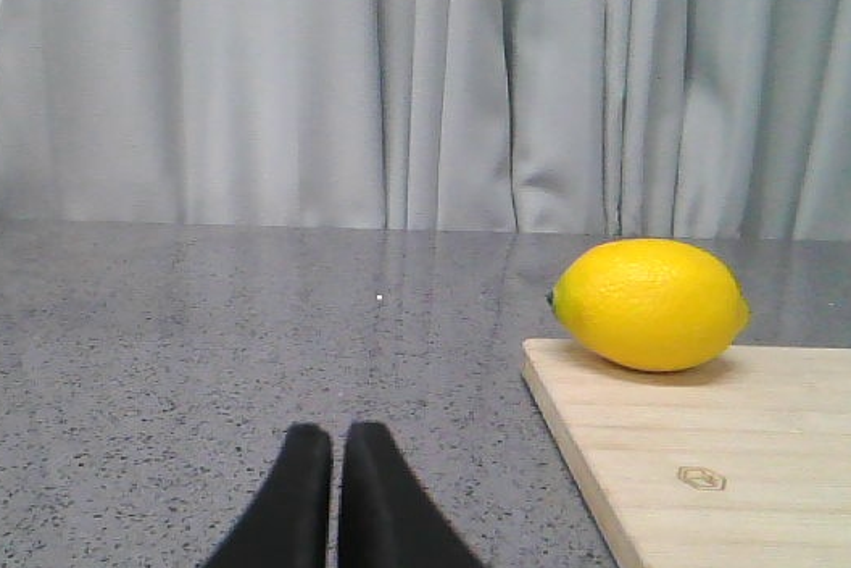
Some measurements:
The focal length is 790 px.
The lemon is positioned to the gripper's right.
Measured from the fingertips, the small logo is 0.234m away.
The z-distance from the camera to the lemon is 0.365m.
